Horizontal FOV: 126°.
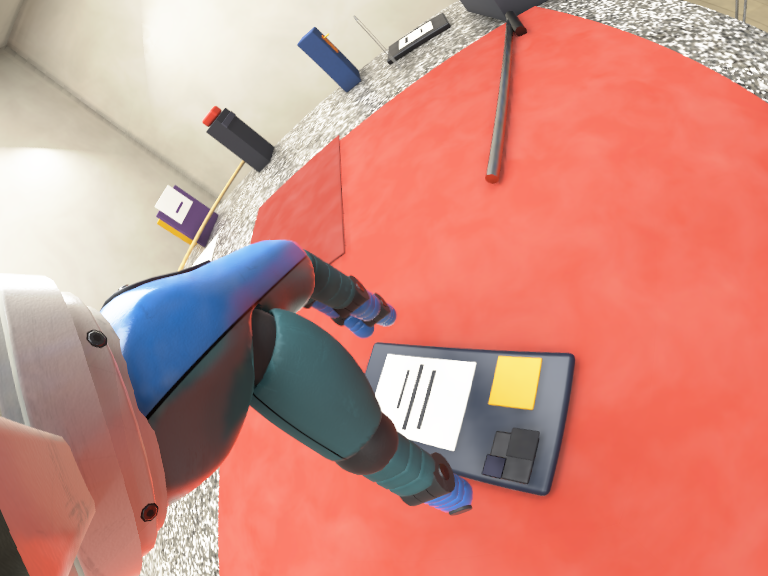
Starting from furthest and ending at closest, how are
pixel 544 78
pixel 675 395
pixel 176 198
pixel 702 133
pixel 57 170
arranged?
1. pixel 57 170
2. pixel 176 198
3. pixel 544 78
4. pixel 702 133
5. pixel 675 395

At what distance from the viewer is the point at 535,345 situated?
0.636ft

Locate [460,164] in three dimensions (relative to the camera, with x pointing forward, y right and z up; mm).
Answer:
(322, 75, 121)

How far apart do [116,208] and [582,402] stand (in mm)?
1931

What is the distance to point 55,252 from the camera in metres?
0.990

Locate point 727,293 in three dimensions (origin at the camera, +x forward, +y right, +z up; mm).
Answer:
(123, 187, -3)

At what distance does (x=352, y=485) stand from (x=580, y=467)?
0.158m

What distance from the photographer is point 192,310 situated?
6.5cm

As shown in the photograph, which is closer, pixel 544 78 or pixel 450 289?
pixel 450 289

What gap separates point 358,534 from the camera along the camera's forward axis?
0.201 meters

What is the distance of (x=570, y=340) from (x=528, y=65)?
338 millimetres

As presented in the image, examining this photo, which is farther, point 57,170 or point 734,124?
point 57,170

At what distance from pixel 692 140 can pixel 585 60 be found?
0.174 m

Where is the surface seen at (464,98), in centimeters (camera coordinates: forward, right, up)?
(38.0, 10.0, 23.5)

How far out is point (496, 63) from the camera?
37.7cm

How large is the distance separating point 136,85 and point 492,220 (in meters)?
2.136

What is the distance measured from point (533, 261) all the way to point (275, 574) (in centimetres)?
33.1

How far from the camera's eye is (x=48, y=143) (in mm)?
1063

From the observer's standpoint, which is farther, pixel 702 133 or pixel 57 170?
pixel 57 170

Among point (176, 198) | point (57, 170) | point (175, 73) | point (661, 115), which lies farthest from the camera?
point (175, 73)

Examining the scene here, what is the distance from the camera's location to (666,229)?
0.163 m

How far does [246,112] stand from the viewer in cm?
166.2

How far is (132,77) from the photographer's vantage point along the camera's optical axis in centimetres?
132.5
